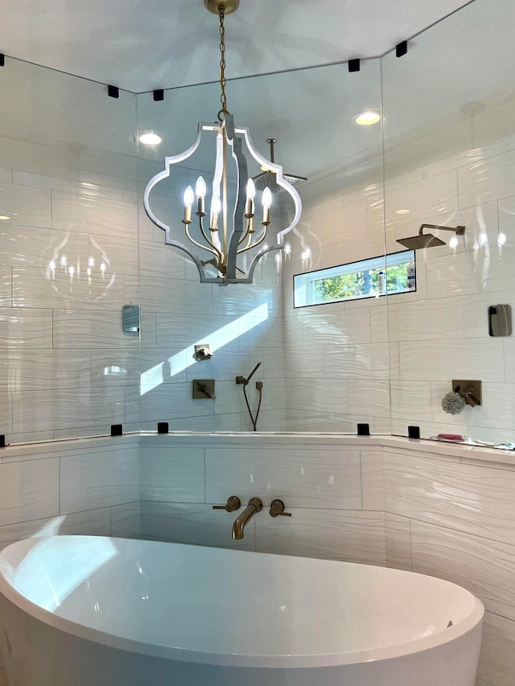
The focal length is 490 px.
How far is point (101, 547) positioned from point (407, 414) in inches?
56.0

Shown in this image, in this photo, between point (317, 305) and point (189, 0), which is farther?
point (317, 305)

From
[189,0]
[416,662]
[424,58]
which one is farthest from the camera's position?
[424,58]

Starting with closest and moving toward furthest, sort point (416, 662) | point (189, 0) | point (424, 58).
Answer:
point (416, 662)
point (189, 0)
point (424, 58)

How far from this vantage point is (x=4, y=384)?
214cm

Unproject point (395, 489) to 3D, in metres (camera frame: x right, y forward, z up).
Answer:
(0.59, 2.06, -0.62)

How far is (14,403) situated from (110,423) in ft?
1.46

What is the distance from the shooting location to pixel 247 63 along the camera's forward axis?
7.01 feet

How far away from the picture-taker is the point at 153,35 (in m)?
1.92

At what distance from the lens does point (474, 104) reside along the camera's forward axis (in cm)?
199

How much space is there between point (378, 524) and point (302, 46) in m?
2.05

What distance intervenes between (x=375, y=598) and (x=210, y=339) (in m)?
1.30

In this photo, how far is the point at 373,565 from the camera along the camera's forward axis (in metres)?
2.06

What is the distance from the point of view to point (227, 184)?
6.56ft

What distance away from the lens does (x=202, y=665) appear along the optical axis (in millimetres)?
1172

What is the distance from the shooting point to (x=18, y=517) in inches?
81.8

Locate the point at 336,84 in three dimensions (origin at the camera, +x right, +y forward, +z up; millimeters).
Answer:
(364, 2207, 1186)

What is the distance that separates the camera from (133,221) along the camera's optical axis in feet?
8.15

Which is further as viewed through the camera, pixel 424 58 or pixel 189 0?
pixel 424 58

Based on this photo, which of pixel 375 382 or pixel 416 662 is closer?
pixel 416 662

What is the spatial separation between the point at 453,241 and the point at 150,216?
134 cm

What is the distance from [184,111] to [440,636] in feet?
7.70

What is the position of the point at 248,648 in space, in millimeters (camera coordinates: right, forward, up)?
(-36, 1864, -1169)
